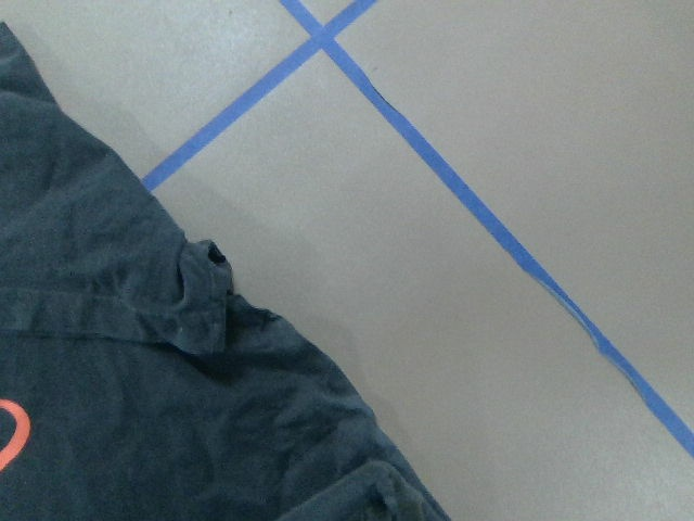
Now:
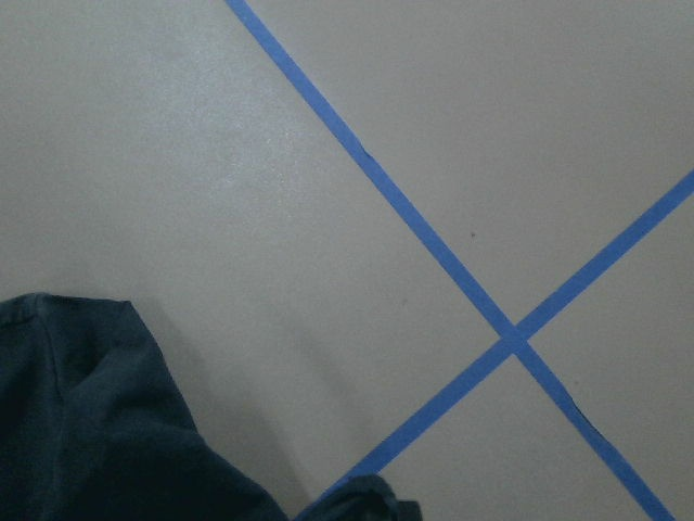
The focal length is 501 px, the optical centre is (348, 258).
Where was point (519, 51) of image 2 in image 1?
out of view
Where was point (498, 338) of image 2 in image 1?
[308, 36]
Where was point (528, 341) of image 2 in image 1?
[334, 38]
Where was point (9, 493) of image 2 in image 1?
out of view
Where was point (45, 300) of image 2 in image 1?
out of view
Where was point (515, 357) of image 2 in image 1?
[323, 51]
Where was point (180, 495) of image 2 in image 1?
[44, 147]
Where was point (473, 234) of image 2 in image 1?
out of view
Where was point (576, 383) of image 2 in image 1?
[373, 69]
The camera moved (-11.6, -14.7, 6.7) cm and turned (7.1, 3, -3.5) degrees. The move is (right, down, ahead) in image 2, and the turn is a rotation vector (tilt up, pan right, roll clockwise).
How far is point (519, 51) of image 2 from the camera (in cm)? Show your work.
In image 1: out of view, so can't triangulate
Depth by eye ≈ 31.4 cm
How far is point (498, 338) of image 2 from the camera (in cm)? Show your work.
In image 1: (308, 36)
Lens distortion: small
Without the rotation = (308, 36) rotated by (-7.1, -3, 3.5) degrees = (295, 103)
Disparity in y = 103 − 338 = -235 px
Pixels from centre = 103 − 258 = -155 px
Depth = (focal length × move down − pixels from centre × move ahead) ÷ disparity = (501 × (-14.7) − (-155) × 6.7) ÷ (-235) = (-7364.7 − (-1038.5)) ÷ (-235) = -6326.2 ÷ (-235) = 26.9 cm
